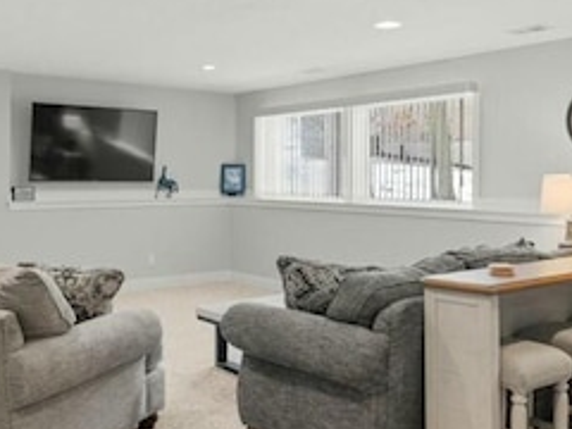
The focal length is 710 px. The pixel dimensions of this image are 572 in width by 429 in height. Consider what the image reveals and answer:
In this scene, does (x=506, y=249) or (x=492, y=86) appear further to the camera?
(x=492, y=86)

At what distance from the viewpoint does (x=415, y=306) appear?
2893 millimetres

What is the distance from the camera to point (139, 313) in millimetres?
3407

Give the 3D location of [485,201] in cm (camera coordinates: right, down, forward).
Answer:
(158, -11, 569)

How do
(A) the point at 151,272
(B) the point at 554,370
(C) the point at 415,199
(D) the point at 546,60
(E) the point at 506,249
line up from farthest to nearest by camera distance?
(A) the point at 151,272, (C) the point at 415,199, (D) the point at 546,60, (E) the point at 506,249, (B) the point at 554,370

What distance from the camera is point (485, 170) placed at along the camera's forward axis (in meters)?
5.68

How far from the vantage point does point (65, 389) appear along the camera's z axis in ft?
9.59

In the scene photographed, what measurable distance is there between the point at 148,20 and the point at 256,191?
3911mm

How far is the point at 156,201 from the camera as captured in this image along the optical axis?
25.4 ft

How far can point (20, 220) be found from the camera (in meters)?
6.80

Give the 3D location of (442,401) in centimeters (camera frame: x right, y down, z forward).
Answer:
(61, 73, 285)

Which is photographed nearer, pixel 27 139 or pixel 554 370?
pixel 554 370

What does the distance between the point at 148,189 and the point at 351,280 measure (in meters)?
5.14

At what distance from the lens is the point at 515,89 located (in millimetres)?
5440

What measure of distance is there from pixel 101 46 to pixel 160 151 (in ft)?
8.33

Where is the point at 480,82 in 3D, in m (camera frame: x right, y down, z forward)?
(1.55, -1.07, 5.69)

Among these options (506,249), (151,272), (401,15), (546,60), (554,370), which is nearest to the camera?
(554,370)

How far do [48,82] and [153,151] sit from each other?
1.33 meters

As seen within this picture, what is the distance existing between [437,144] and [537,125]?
1078 millimetres

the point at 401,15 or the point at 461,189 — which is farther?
the point at 461,189

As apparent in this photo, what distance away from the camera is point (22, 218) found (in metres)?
6.82

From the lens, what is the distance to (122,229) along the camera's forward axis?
7.52 meters

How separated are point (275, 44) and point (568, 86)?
84.2 inches
